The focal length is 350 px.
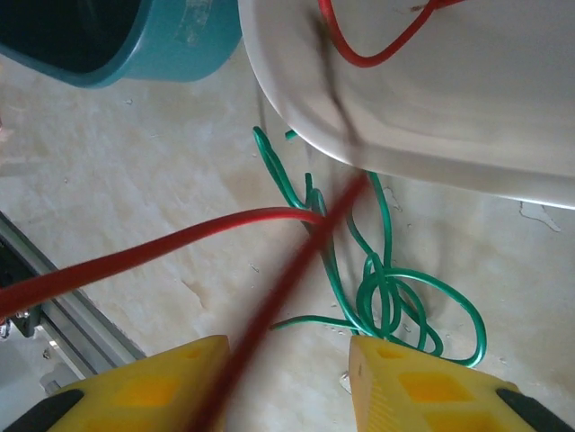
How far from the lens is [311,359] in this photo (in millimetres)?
188

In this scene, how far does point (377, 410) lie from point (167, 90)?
201 mm

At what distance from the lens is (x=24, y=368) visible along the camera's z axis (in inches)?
15.79

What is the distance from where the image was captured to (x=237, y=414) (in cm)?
22.7

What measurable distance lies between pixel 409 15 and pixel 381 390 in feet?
0.420

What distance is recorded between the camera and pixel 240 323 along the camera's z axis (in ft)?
0.691

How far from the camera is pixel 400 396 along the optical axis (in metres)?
0.062

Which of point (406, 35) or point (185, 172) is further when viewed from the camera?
point (185, 172)

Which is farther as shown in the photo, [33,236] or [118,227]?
[33,236]

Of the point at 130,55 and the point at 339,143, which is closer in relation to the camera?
the point at 339,143

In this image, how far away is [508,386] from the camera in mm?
65

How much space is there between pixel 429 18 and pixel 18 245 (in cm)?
40.8

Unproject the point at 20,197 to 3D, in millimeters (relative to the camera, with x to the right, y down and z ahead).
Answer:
(-256, -21, 334)

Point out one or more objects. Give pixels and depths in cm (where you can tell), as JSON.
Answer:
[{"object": "red cable", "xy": [270, 315]}, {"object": "green cable", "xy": [395, 298]}, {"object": "white dish", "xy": [449, 100], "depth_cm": 13.0}]

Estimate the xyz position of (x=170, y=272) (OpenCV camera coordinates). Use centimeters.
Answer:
(-7.9, 3.5, 23.6)

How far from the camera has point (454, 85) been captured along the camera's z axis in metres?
0.128

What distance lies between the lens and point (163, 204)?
228mm
